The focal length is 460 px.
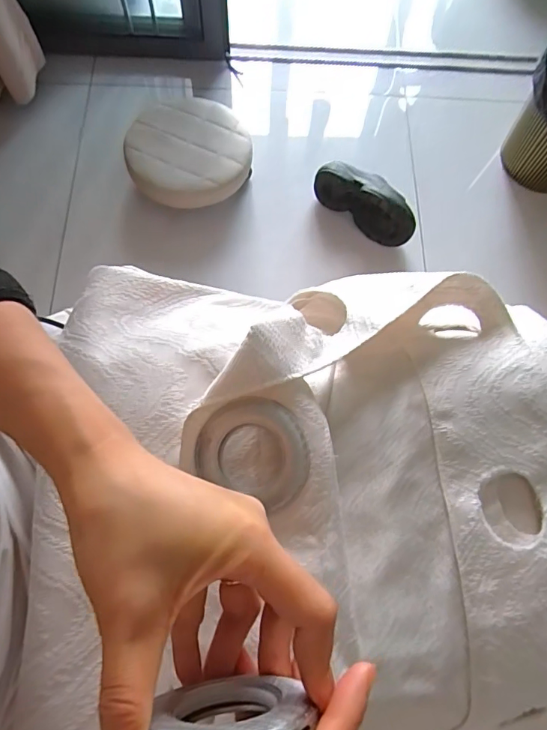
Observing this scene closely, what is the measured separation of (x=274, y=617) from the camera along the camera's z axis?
217 mm

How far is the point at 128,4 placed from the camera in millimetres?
1123

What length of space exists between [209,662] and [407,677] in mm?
136

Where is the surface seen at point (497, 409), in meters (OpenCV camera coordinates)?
(0.162, 0.032, 0.336)

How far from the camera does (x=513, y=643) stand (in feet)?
0.97

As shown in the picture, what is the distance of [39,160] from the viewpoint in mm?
1105

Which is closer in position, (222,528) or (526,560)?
(222,528)

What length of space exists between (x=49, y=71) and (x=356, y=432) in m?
1.22

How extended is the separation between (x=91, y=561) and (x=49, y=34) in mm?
1366

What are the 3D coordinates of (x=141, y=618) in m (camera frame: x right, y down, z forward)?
(-0.049, 0.093, 0.170)

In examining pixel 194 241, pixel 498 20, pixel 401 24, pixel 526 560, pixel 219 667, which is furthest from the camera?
pixel 401 24

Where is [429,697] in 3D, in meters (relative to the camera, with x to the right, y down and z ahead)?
(0.096, 0.205, 0.285)

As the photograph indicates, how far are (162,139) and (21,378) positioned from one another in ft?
3.01

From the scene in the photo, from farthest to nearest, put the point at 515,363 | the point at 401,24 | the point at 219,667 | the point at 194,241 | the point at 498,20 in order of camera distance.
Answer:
the point at 401,24 → the point at 498,20 → the point at 194,241 → the point at 515,363 → the point at 219,667

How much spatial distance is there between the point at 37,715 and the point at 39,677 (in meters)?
0.02

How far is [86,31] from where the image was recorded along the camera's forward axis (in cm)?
108.7

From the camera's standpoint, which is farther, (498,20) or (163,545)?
(498,20)

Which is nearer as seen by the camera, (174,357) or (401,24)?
(174,357)

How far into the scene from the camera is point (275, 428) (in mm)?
295

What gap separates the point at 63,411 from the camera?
7.85 inches

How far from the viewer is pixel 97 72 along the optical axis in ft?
3.61

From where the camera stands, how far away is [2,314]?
0.22 m

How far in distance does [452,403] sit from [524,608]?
138 mm
